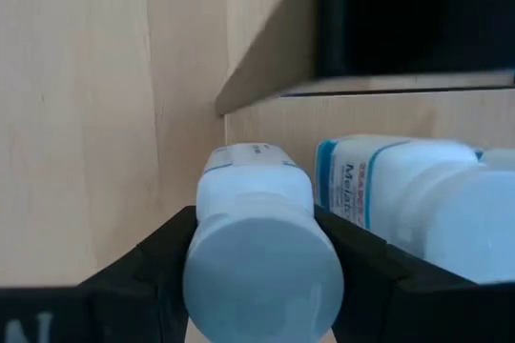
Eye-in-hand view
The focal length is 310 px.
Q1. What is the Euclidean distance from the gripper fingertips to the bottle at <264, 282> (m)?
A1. 0.040

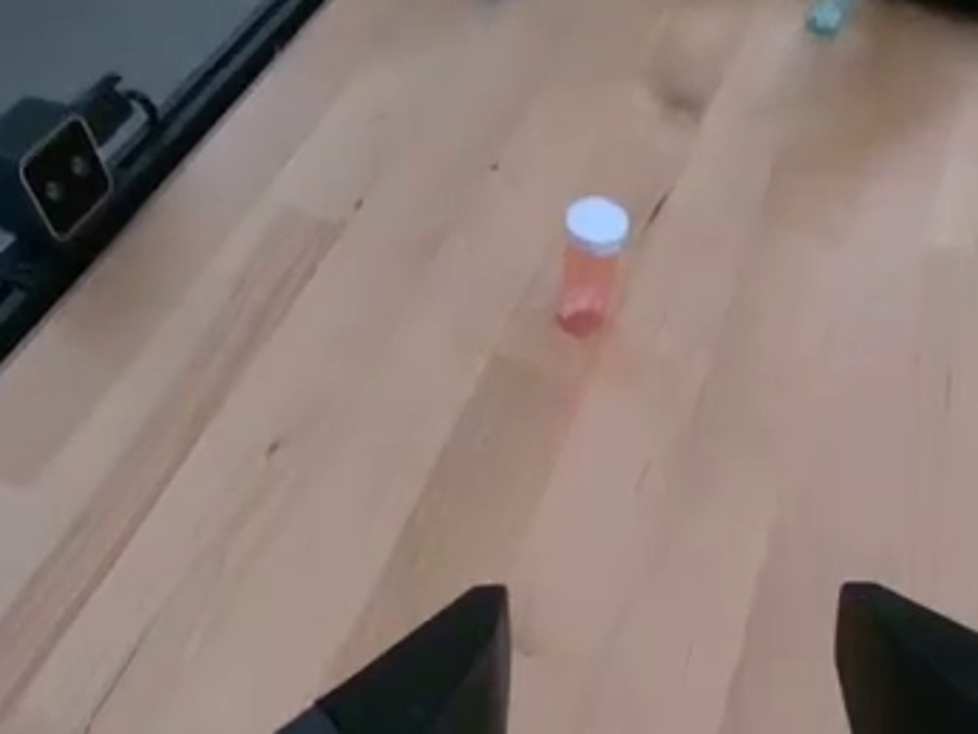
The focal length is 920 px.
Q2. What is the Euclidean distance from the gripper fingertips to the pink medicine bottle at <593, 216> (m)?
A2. 0.306

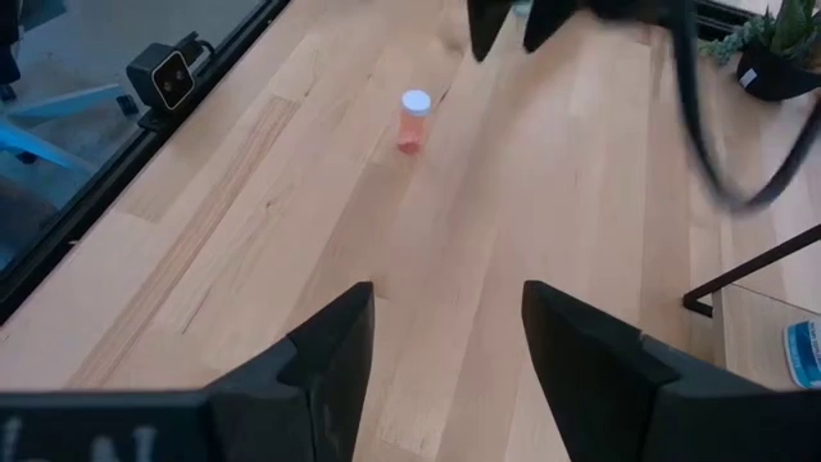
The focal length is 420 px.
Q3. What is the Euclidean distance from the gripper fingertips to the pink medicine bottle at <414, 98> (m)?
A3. 0.307

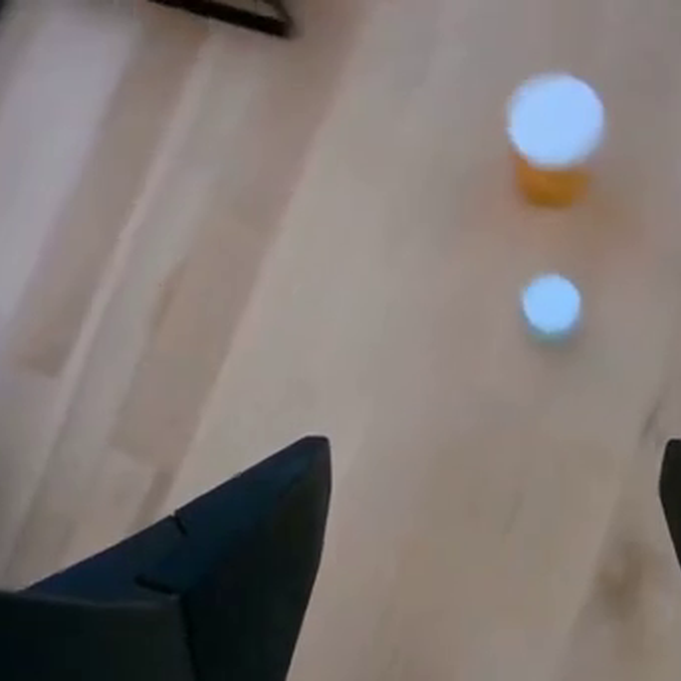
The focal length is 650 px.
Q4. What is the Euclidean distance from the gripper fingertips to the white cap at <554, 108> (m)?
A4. 0.246

